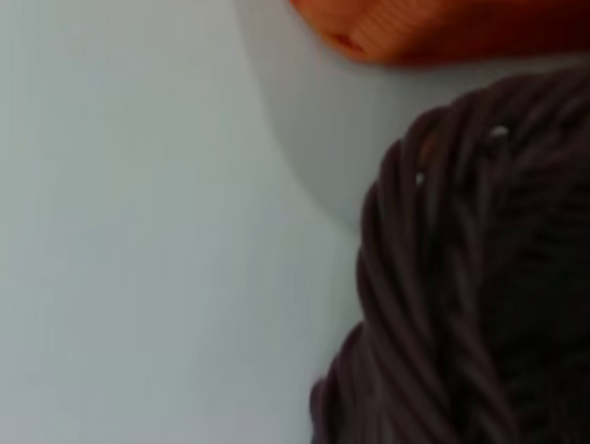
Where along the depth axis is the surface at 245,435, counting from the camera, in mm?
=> roughly 259 mm
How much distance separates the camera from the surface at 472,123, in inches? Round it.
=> roughly 8 in
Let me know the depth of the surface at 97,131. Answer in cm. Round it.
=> roughly 27 cm
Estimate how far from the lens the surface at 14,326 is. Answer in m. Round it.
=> roughly 0.25 m
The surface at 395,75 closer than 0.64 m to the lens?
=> yes
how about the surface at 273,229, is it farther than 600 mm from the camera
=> no
